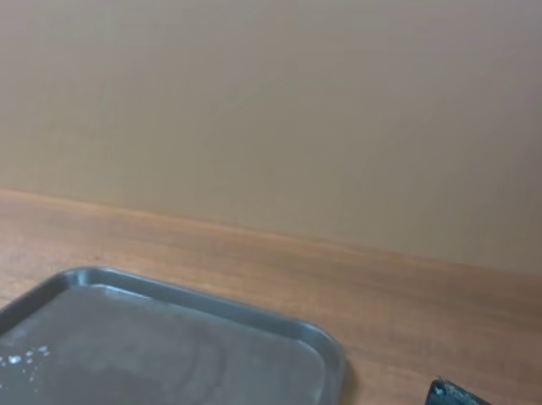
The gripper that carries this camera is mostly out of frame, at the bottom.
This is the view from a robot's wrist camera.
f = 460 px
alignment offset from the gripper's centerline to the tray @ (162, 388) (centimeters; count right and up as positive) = -3.4, -18.6
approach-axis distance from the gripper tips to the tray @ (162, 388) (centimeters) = 20.1
